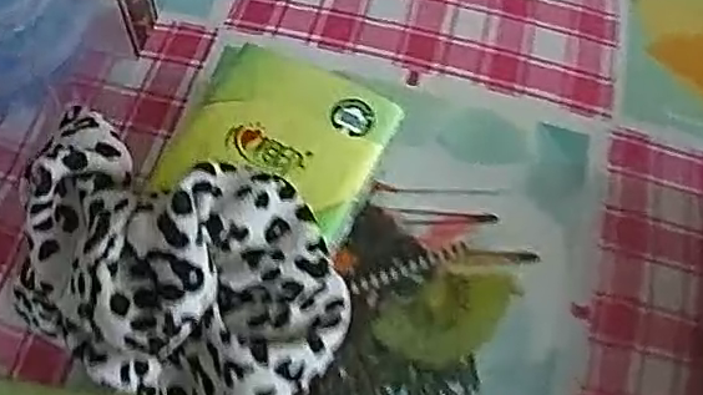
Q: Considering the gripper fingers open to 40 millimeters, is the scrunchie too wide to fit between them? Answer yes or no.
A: Yes.
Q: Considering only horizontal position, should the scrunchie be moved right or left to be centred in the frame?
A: Right.
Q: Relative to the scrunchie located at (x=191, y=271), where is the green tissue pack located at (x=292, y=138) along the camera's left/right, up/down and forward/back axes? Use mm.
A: 22 millimeters right, 28 millimeters up and 44 millimeters forward.
